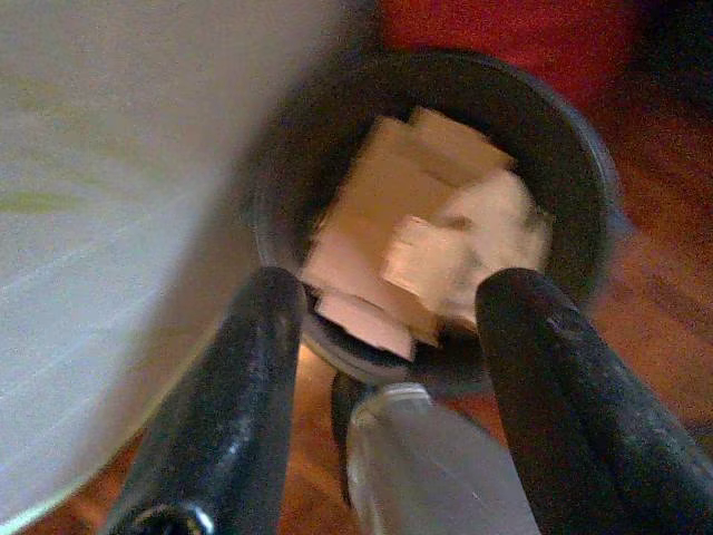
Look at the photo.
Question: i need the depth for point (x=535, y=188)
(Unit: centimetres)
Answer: 43.8 cm

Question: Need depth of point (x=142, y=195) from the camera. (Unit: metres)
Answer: 0.291 m

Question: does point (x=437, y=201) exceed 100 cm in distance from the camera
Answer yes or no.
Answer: No

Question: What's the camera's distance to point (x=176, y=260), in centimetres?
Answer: 38.2 cm

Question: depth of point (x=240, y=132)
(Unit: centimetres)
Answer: 33.8 cm

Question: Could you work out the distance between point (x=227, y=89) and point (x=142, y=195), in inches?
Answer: 3.5 in

